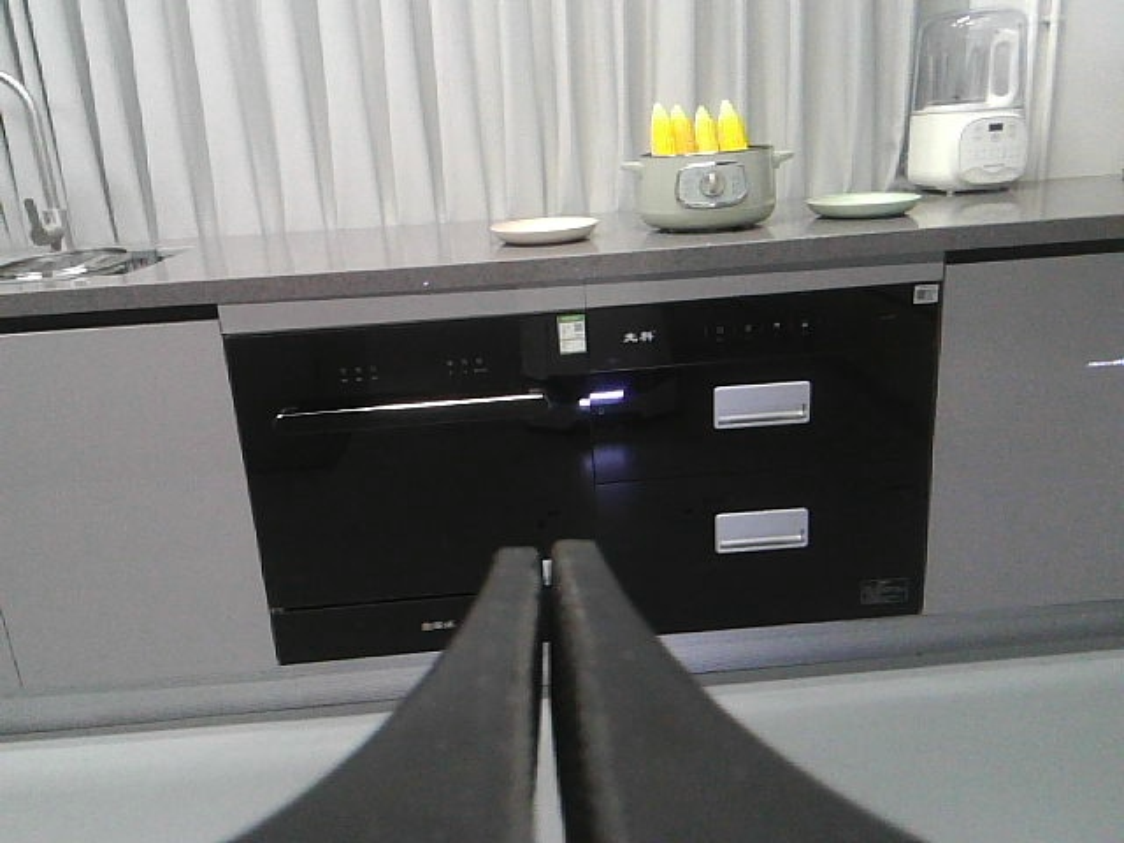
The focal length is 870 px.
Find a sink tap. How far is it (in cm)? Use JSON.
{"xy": [51, 220], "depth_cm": 179.9}
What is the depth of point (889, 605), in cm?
161.2
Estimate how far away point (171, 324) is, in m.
1.381
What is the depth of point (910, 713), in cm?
150.3
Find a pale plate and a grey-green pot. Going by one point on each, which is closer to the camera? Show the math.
Pale plate: pixel (543, 229), depth ≈ 164.1 cm
Grey-green pot: pixel (706, 192), depth ≈ 146.7 cm
Comparison: 146.7 < 164.1
Closer: grey-green pot
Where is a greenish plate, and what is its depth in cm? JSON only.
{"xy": [864, 204], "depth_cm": 151.5}
